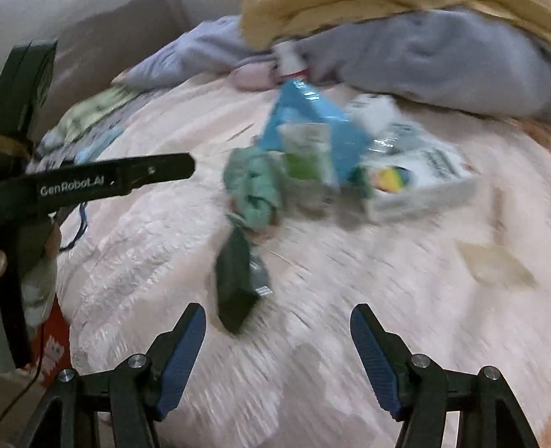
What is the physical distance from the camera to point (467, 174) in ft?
0.541

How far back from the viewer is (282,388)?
0.129 meters

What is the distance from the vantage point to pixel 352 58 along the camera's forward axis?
0.335 meters

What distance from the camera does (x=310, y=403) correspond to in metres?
0.118

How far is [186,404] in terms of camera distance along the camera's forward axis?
13.4cm

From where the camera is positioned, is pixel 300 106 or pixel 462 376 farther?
pixel 300 106

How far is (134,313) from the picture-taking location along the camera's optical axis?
0.207 metres

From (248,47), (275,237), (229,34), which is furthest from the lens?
(229,34)

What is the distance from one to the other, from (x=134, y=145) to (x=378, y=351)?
63.8 centimetres

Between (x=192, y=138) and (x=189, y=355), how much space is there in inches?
15.77

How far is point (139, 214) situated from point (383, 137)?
0.307 meters

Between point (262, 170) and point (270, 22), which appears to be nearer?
point (262, 170)

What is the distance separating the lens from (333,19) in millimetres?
323

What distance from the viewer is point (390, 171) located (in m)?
0.203

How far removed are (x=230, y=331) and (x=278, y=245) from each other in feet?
0.278

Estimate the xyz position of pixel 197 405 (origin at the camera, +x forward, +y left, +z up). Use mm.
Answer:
(132, 49, -114)

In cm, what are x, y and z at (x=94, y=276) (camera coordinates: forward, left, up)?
(25.9, 21.9, -6.0)

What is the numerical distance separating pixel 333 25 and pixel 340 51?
0.164 ft

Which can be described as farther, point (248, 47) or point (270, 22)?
point (248, 47)

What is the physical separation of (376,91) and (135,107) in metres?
0.966

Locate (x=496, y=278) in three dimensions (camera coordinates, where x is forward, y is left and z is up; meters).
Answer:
(0.130, -0.152, -0.034)

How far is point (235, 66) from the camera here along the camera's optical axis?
1.860ft

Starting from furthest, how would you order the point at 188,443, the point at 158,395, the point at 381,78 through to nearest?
the point at 381,78, the point at 188,443, the point at 158,395
